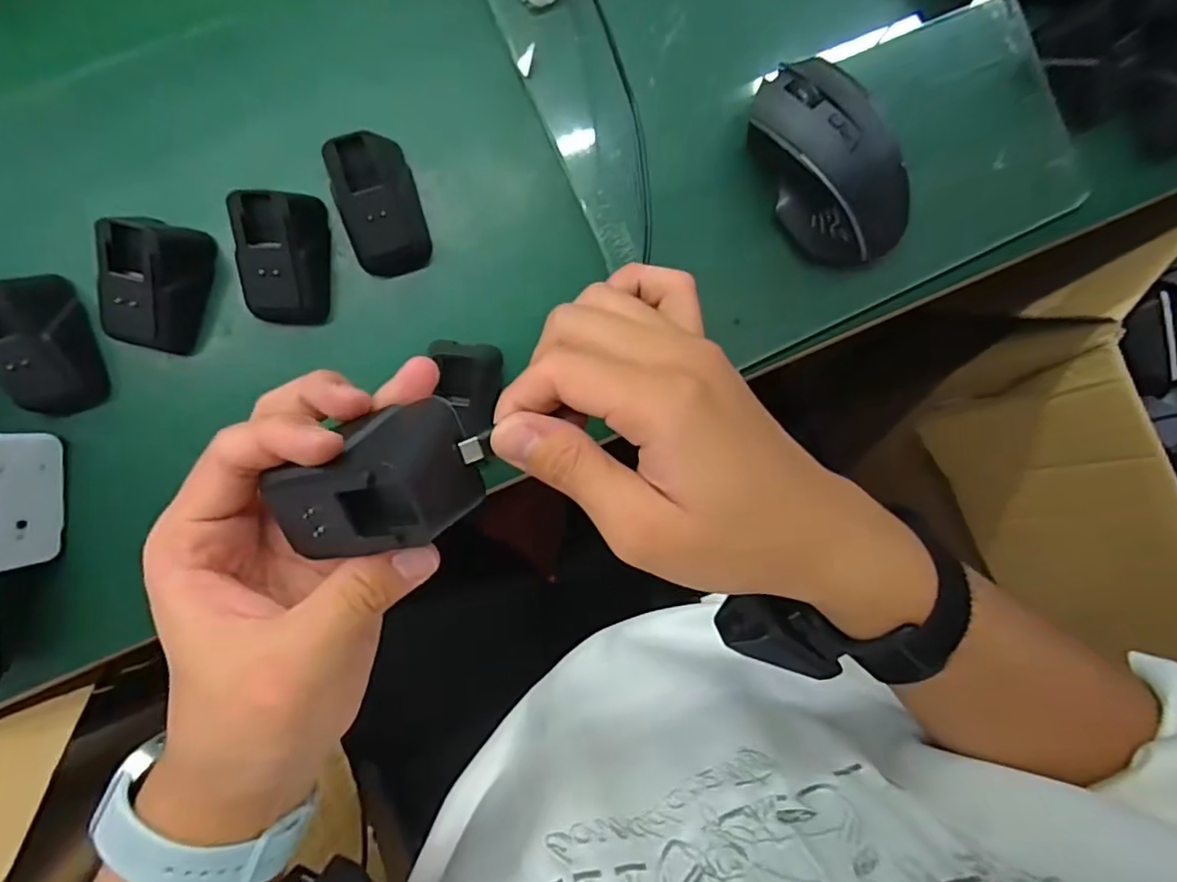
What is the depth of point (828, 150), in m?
0.321
